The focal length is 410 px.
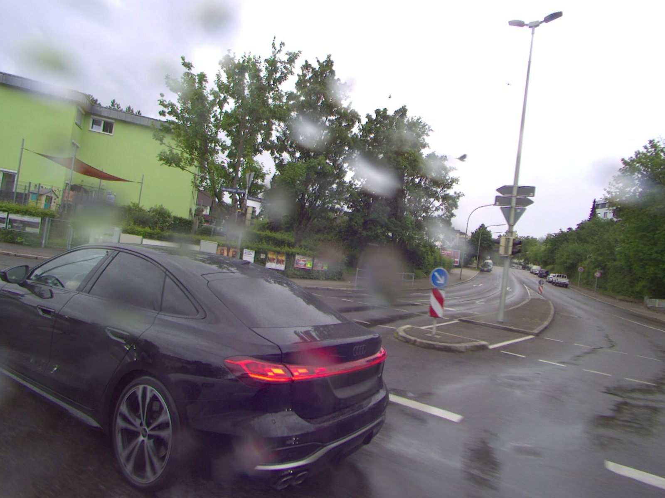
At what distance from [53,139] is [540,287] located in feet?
131

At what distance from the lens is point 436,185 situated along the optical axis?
4063cm

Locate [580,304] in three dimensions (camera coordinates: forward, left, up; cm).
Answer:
(3398, -2100, -451)

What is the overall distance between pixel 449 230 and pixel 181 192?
24634 mm

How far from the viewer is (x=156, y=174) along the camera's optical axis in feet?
124

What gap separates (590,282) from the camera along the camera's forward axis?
58267 millimetres

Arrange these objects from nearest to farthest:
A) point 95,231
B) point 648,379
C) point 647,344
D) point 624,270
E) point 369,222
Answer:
point 648,379, point 647,344, point 95,231, point 369,222, point 624,270

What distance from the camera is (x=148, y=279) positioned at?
317cm

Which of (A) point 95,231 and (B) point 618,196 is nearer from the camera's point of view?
(A) point 95,231

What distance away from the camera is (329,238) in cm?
3847

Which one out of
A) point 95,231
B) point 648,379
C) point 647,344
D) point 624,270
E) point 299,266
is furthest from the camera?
point 624,270

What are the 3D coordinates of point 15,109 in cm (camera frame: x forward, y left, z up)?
(3235, 2417, 1023)

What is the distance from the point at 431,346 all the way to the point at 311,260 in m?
15.8

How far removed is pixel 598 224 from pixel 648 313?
43.8 meters

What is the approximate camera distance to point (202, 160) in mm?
23037

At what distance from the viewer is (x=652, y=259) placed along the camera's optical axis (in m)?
33.7

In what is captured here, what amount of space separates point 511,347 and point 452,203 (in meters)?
31.5

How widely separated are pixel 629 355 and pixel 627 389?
506cm

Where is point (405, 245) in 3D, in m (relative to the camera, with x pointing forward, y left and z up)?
(38.68, -6.92, 0.30)

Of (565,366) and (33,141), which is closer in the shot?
(565,366)

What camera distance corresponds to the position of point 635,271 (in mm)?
36274

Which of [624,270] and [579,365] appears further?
[624,270]

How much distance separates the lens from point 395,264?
3901cm
